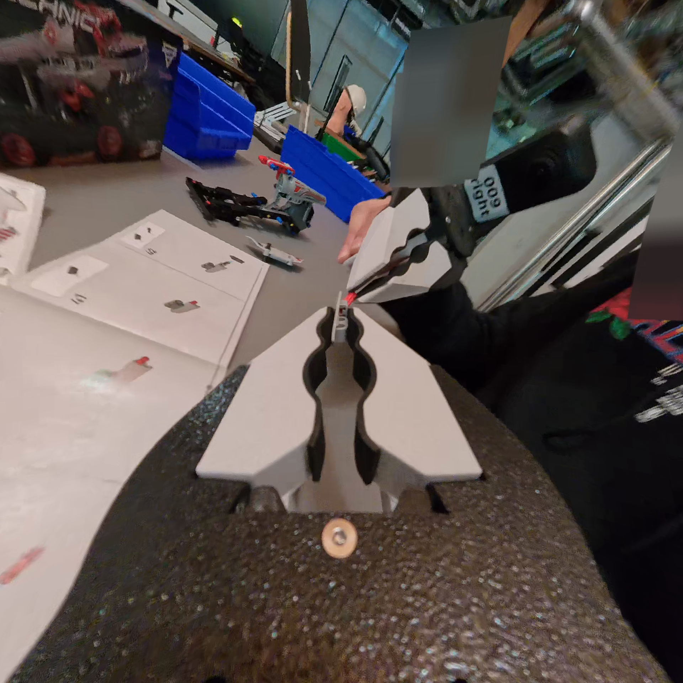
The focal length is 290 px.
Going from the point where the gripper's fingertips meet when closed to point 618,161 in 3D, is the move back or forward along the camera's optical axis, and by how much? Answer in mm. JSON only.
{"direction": "forward", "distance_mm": 2917}

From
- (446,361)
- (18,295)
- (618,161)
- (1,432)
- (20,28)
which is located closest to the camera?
(1,432)

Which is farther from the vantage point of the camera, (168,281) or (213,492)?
(168,281)

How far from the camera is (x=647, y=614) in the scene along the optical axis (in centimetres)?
16.8

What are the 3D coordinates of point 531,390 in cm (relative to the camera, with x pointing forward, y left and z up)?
(29.5, -19.6, -5.1)

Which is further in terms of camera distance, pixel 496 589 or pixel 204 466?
pixel 204 466

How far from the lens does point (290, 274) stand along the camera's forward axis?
0.378 m

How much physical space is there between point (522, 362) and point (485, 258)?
408.9 cm

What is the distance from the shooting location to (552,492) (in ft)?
0.200

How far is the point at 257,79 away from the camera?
135.10 inches

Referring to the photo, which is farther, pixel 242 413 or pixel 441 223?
pixel 441 223

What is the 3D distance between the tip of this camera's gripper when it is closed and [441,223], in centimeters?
12.7

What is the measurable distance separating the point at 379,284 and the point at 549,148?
0.466ft

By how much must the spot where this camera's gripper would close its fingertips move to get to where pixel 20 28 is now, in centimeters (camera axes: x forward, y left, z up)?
(4.3, 21.9, 20.0)

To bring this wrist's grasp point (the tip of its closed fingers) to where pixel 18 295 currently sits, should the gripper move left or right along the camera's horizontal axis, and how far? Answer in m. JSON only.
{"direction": "left", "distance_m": 0.169}

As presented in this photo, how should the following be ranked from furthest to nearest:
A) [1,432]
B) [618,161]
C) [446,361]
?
[618,161]
[446,361]
[1,432]

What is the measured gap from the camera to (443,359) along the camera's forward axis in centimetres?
39.2

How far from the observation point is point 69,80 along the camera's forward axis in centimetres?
24.2

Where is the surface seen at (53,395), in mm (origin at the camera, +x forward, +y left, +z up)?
(132, 133, -25)

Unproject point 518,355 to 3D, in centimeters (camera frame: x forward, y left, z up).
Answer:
(36.5, -22.6, -1.8)

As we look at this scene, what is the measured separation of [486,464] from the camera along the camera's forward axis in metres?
0.067

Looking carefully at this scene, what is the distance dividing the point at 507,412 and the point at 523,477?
10.71 inches

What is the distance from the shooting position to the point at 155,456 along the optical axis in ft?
0.221

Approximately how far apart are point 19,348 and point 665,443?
15.20 inches

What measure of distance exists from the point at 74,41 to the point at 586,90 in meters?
5.250

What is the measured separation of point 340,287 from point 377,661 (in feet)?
1.367

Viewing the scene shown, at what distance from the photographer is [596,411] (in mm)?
241
